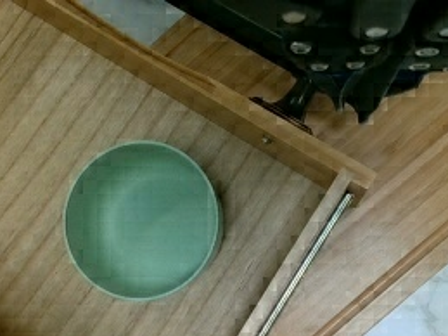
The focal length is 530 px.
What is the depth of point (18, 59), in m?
0.455
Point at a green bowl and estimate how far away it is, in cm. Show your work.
Pixel: (142, 222)
Edges: (87, 166), (195, 274)
Size in pixels = √((195 − 87)² + (274 − 166)²) = 153 px
Actual size ≈ 11.3 cm
Depth = focal length × actual size / size in pixels = 530 × 11.3 / 153 = 39.1 cm
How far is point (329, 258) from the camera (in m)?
0.422
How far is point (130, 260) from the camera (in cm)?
41.6
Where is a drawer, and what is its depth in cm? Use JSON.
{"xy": [6, 130], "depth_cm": 45.0}
